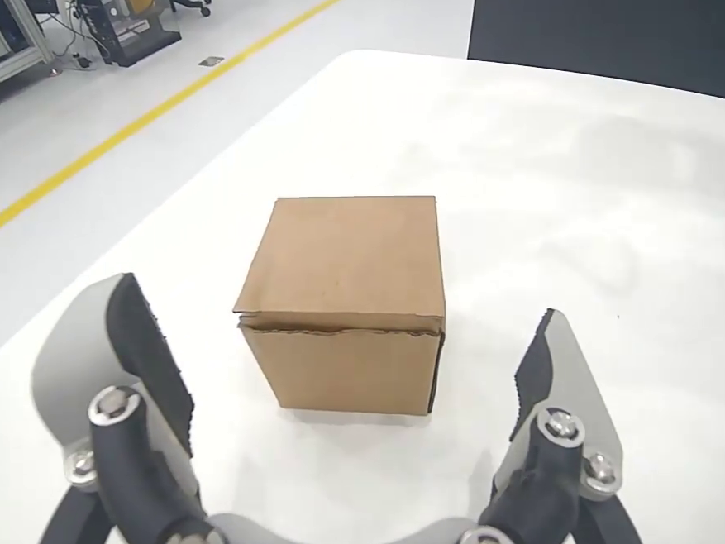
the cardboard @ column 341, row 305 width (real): 8 centimetres.
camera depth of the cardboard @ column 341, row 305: 15 centimetres.
